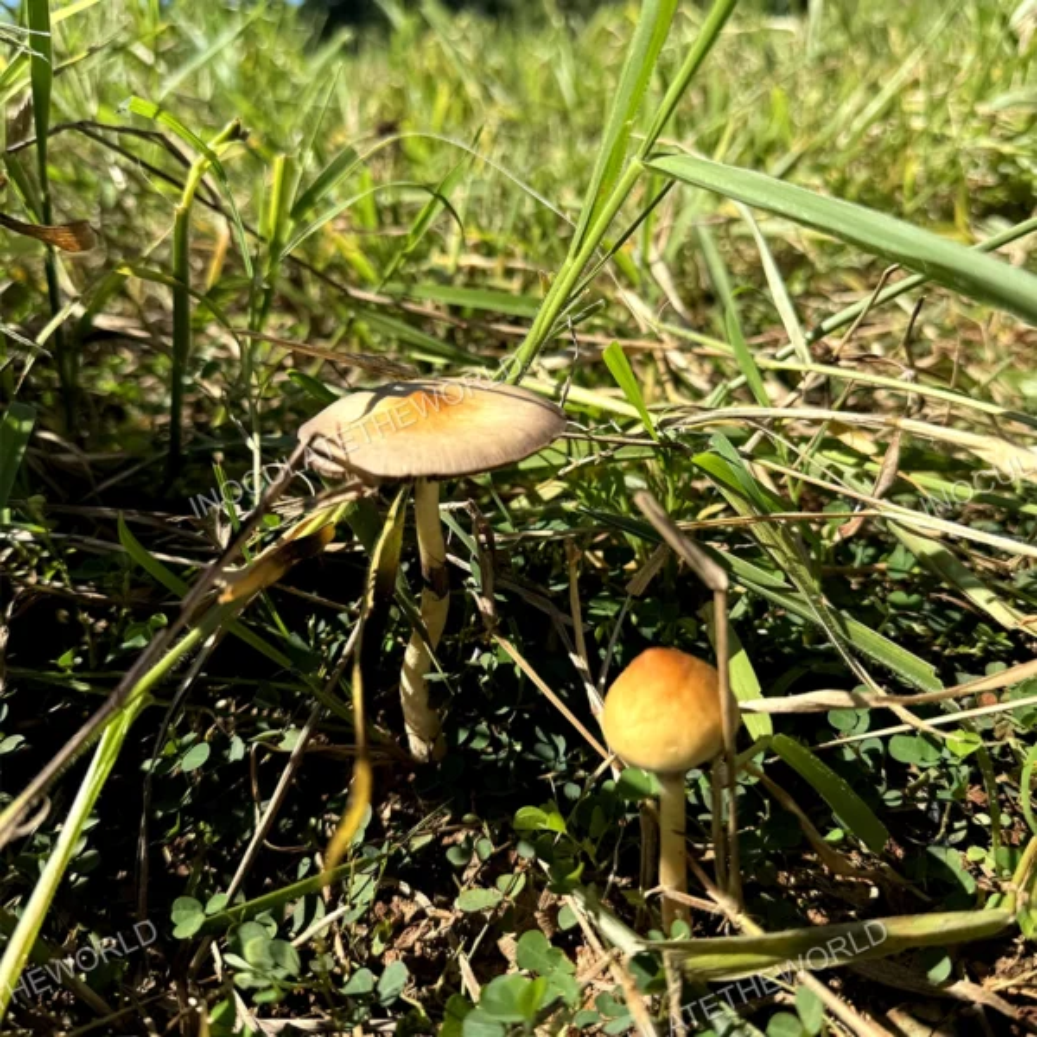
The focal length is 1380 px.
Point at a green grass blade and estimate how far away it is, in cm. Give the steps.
Pixel: (833, 944)
Edges: (685, 961), (1010, 920)
Span in the image = √((1010 − 685)² + (961 − 920)²) = 328 px
True span ≈ 5.8 cm
Distance from the camera = focal length × true span ÷ span in the image = 1380 × 5.8 ÷ 328 = 24.4 cm
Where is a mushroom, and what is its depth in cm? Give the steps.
Pixel: (427, 458)
Edges: (413, 756), (434, 379)
Span in the image = √((434 − 413)² + (756 − 379)²) = 378 px
True span ≈ 7.1 cm
Distance from the camera = focal length × true span ÷ span in the image = 1380 × 7.1 ÷ 378 = 25.9 cm
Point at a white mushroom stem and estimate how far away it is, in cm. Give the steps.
Pixel: (434, 628)
Edges: (420, 763), (434, 483)
Span in the image = √((434 − 420)² + (763 − 483)²) = 280 px
True span ≈ 5.9 cm
Distance from the camera = focal length × true span ÷ span in the image = 1380 × 5.9 ÷ 280 = 29.1 cm
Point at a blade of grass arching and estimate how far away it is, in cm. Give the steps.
Pixel: (368, 640)
Edges: (334, 868), (400, 491)
Span in the image = √((400 − 334)² + (868 − 491)²) = 383 px
True span ≈ 7.6 cm
Distance from the camera = focal length × true span ÷ span in the image = 1380 × 7.6 ÷ 383 = 27.4 cm
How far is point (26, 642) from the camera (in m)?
0.316
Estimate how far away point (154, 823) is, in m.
0.291
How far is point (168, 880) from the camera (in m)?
0.285
